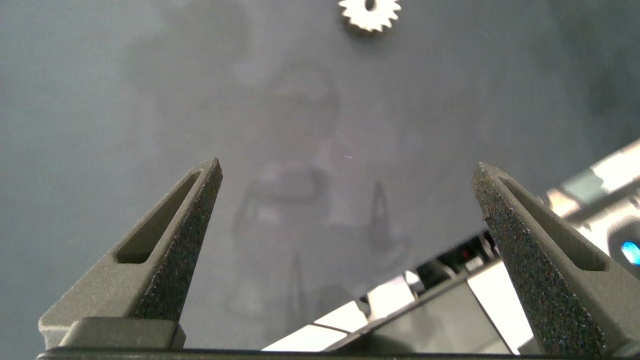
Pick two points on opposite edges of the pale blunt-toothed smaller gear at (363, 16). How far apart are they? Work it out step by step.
Physical size ~ 4.2 cm
Edges: (345, 16), (397, 16)
Size in pixels = 397 - 345 = 52 px
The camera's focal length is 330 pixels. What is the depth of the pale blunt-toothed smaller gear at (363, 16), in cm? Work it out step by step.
Distance = focal length * physical size / size in pixels = 330 * 4.2 / 52 = 26.7 cm
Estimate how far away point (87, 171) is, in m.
0.257
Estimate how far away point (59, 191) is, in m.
0.255
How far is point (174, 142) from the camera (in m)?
0.264
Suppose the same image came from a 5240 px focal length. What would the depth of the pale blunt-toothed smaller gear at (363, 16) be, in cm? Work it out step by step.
Distance = focal length * physical size / size in pixels = 5240 * 4.2 / 52 = 423.2 cm
